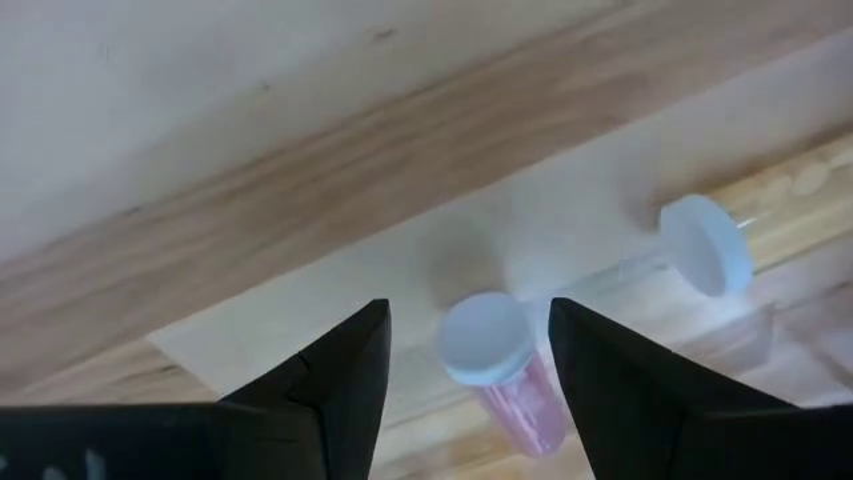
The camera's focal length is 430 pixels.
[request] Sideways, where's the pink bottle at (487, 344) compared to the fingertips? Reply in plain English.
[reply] The side-to-side move that centers the gripper on the pink bottle at (487, 344) is 0.2 inches right.
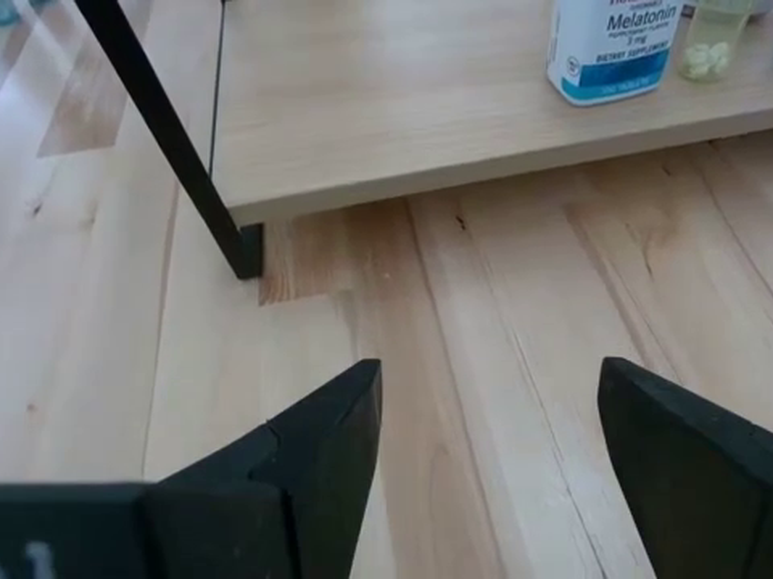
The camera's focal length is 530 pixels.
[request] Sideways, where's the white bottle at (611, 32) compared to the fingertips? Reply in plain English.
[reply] The side-to-side move that centers the gripper on the white bottle at (611, 32) is 2.2 inches right.
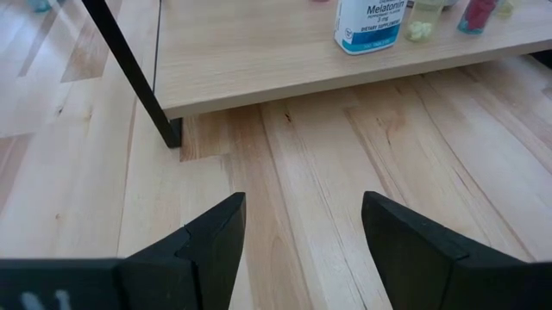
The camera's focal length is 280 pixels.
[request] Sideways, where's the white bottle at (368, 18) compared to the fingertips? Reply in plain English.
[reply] The side-to-side move that centers the gripper on the white bottle at (368, 18) is 2.2 inches right.
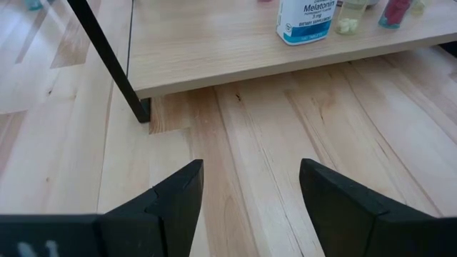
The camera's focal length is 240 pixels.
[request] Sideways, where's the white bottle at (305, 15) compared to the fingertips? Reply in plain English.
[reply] The side-to-side move that centers the gripper on the white bottle at (305, 15) is 2.2 inches right.
